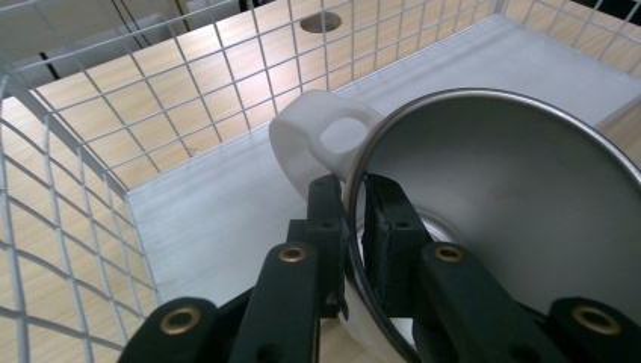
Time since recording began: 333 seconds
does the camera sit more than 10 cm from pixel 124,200 yes
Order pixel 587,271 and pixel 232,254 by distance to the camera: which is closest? Pixel 587,271 is in front.
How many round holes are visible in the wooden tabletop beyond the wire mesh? One
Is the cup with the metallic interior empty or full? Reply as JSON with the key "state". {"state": "empty"}
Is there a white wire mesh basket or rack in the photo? Yes, there is.
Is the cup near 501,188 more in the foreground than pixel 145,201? yes
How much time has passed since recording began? 333 seconds
